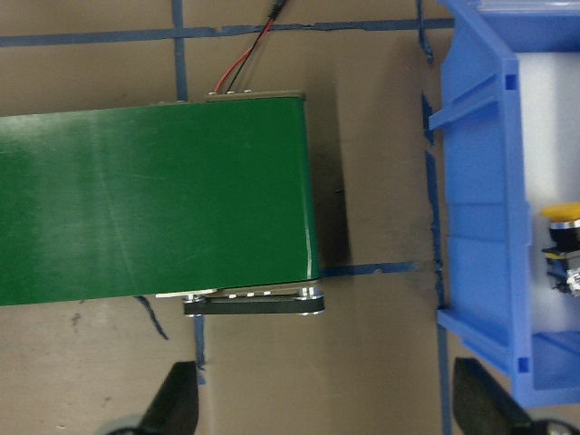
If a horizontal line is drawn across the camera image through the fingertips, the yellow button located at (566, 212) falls above it.
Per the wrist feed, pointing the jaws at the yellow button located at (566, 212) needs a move up.
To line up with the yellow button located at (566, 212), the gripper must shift right.
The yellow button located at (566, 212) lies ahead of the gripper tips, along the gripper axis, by 209 millimetres.
